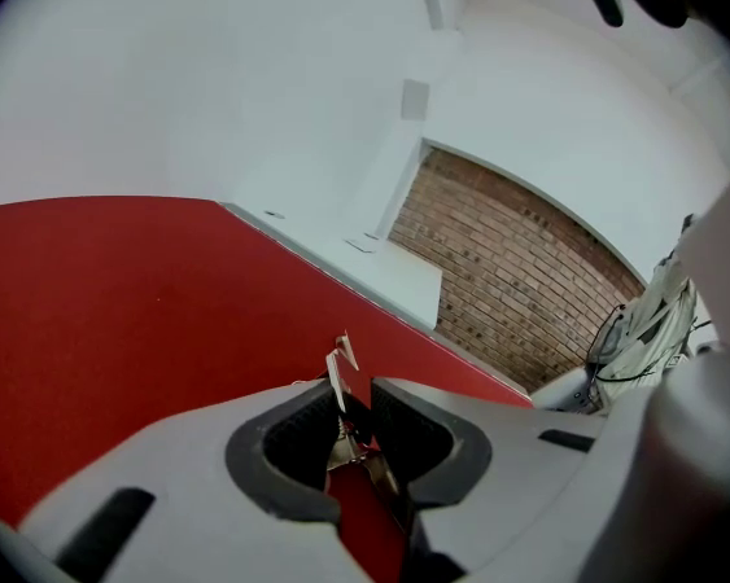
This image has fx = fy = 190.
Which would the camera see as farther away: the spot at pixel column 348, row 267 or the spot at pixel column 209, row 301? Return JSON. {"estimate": "spot at pixel column 348, row 267"}
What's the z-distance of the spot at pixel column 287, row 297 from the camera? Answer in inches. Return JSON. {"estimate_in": 8.7}
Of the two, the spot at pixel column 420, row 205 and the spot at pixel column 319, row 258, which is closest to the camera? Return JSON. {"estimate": "spot at pixel column 319, row 258"}
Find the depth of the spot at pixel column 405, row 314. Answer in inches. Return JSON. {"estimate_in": 13.2}
